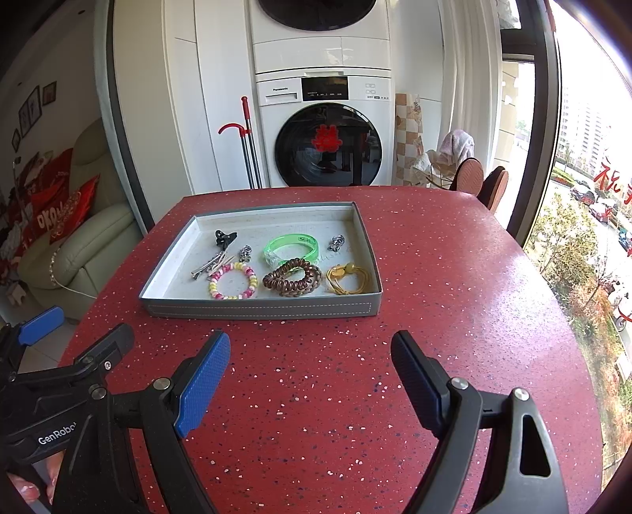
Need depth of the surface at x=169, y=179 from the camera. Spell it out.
Eighty-three centimetres
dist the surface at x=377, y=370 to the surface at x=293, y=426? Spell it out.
Nine centimetres
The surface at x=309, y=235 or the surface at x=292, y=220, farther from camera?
The surface at x=292, y=220
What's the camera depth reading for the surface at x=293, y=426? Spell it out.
Eighteen centimetres
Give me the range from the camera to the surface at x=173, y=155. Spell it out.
Seventy-six centimetres
